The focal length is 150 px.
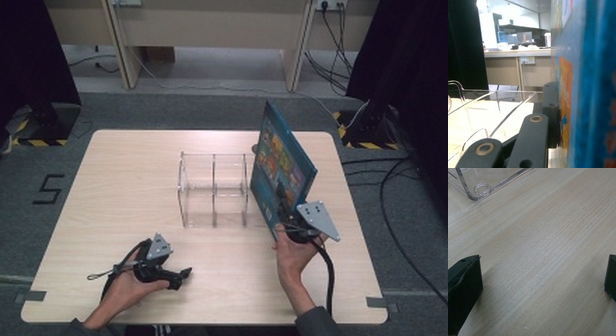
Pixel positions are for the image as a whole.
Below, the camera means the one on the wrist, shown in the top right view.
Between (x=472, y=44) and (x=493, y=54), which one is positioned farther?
(x=493, y=54)

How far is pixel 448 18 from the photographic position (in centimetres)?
133.2

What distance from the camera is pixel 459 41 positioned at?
4.608 feet

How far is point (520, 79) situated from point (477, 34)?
591 mm

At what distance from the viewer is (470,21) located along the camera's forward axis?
1380 millimetres

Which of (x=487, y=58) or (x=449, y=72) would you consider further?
(x=487, y=58)

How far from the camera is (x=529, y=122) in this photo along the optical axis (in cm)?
8.1

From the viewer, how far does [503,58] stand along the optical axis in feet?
5.583

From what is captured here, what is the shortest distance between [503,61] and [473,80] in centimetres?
39.6

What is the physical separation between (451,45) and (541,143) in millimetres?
1525

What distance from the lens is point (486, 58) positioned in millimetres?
1778

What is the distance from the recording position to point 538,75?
5.225 feet

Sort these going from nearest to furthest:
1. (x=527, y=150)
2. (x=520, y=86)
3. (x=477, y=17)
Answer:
(x=527, y=150) < (x=477, y=17) < (x=520, y=86)

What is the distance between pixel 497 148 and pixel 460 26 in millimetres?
1540

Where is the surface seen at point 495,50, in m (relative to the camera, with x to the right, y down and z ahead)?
(-0.403, -0.377, 1.773)

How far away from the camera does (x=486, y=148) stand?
65 millimetres

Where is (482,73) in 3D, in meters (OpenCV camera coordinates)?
(-0.463, -0.101, 1.474)
